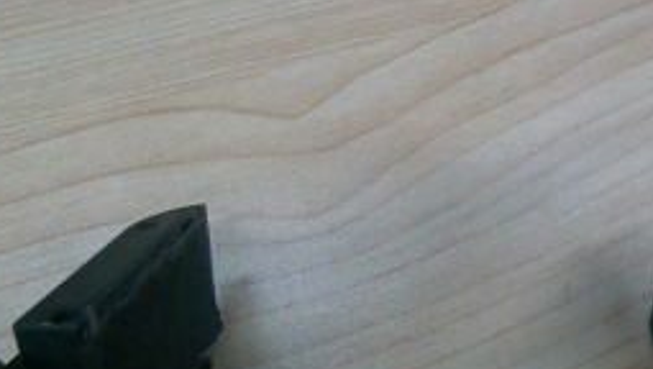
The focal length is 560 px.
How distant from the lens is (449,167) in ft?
0.455

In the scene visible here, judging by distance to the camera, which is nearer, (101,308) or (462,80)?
(101,308)

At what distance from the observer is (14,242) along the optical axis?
0.137 m

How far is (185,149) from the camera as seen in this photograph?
145mm

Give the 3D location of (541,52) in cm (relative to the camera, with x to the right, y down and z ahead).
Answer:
(6.0, -3.7, 15.2)

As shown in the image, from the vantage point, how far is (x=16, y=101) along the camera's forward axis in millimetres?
154

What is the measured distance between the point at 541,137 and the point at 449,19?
44 millimetres

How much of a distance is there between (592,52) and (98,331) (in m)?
0.144

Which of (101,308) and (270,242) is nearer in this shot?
(101,308)

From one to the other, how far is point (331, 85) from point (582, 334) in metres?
0.089

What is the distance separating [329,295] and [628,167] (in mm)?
83

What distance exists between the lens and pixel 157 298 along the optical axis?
0.261 feet

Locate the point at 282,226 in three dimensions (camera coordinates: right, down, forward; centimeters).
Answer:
(-1.0, 1.0, 13.5)

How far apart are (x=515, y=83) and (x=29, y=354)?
0.419 ft

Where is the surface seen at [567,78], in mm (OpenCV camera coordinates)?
(66, -29, 148)

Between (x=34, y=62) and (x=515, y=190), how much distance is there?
0.132m

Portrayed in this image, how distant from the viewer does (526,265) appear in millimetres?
127

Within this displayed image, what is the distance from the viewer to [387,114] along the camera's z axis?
0.147 m

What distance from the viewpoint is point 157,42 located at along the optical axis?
161 millimetres

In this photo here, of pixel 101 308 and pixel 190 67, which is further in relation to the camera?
pixel 190 67

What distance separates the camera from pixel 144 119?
15.0 cm
